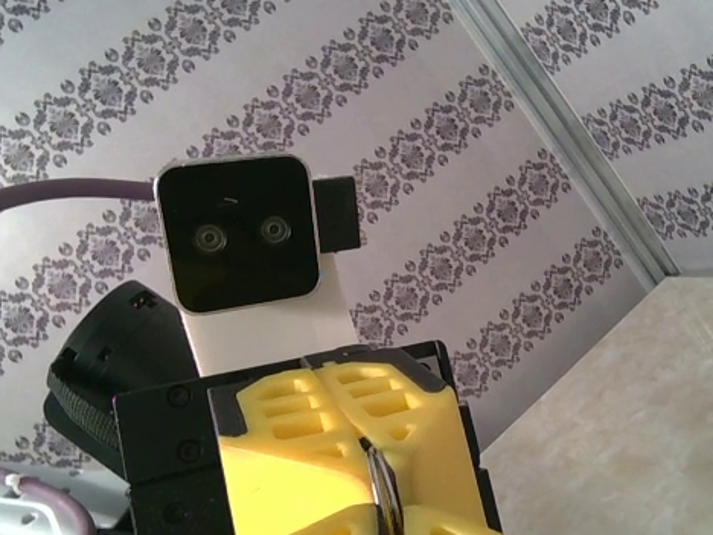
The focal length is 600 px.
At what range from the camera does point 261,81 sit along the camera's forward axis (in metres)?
0.740

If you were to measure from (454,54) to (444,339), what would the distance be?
36.8cm

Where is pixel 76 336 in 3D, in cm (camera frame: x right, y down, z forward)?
(-11.6, 2.9, 25.3)

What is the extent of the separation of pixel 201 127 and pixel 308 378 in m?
0.635

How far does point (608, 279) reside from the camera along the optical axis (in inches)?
32.45

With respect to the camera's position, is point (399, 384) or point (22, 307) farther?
point (22, 307)

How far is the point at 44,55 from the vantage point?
27.41 inches

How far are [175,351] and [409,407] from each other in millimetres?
147

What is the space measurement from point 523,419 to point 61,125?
640 millimetres

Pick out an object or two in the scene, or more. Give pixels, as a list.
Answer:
- keyring (384, 505)

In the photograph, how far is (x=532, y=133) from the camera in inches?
31.67

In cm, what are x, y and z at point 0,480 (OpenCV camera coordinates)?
(-18.0, 10.8, 30.4)

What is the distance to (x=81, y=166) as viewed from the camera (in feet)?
2.299

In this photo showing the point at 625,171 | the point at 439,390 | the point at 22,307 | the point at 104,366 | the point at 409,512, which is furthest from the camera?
the point at 625,171

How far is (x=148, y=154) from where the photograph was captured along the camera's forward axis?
0.715 meters

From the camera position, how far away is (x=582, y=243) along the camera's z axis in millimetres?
817

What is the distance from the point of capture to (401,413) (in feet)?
0.389

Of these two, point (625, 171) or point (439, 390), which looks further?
point (625, 171)
